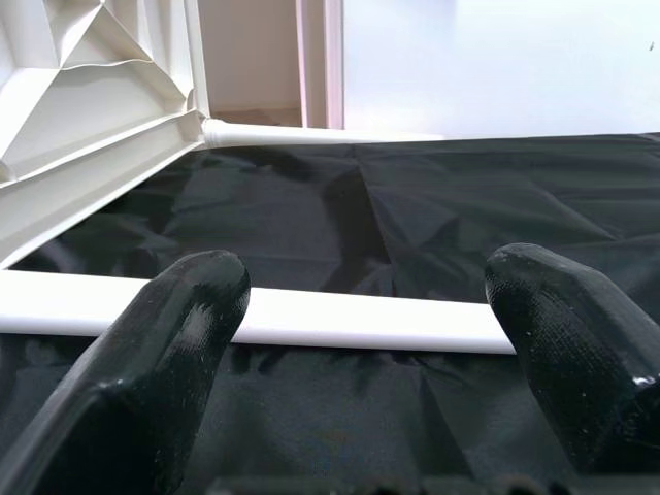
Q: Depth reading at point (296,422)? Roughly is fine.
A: 20 cm.
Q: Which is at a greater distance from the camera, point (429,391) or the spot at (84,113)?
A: The spot at (84,113).
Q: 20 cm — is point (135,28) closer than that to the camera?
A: No.
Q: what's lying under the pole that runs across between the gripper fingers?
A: a creased dark sheet
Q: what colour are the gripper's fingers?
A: the gripper's fingers are black.
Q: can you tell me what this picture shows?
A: two dark gripper fingers reach over a wrinkled black sheet with white poles lying across it, with a white ribbed panel at the left and pale surfaces behind.
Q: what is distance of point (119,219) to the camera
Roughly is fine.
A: 40 cm.
